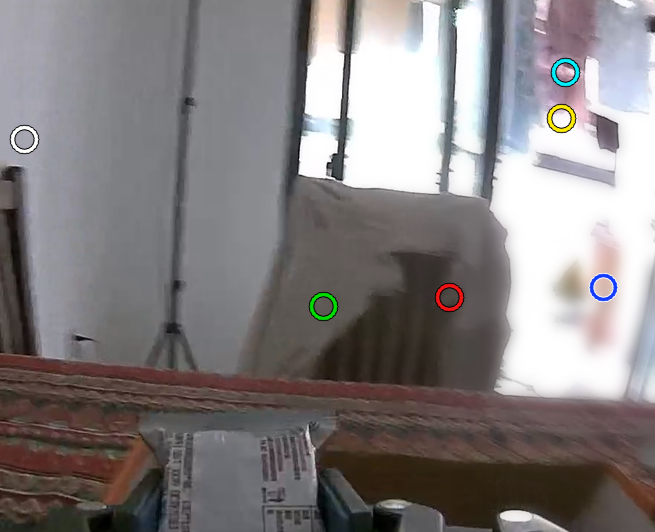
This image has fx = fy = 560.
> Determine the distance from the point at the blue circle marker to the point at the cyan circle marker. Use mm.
Roughly 1669 mm
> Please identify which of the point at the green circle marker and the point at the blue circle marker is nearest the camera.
The point at the green circle marker
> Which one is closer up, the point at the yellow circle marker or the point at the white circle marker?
The point at the white circle marker
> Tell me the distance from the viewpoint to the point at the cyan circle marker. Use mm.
Roughly 2781 mm
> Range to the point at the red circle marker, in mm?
Roughly 1180 mm
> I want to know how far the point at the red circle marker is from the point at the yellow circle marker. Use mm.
Roughly 2763 mm
